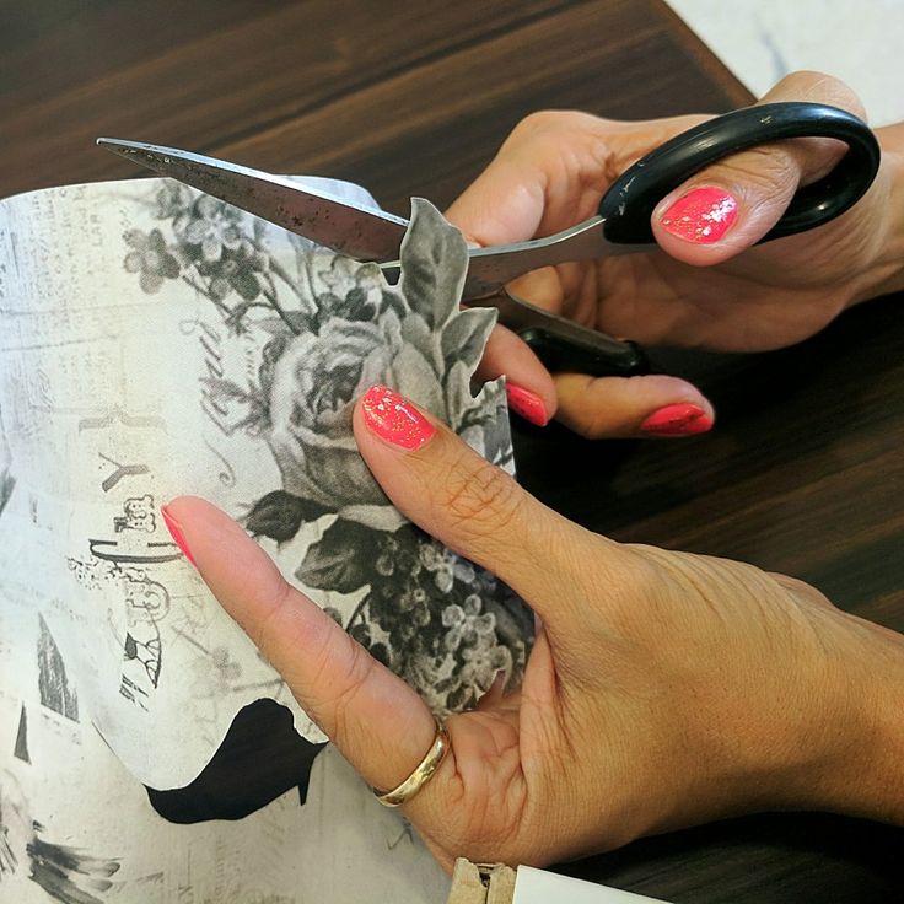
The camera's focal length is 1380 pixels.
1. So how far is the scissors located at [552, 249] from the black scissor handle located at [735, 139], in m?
0.054 metres.
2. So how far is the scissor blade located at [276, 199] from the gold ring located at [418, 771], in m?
0.136 metres.
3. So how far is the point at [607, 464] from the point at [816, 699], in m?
0.109 metres.
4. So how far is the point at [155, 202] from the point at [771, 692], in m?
0.186 metres.
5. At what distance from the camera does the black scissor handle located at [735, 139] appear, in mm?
347 millimetres.
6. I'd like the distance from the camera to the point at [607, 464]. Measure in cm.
42.1 centimetres.
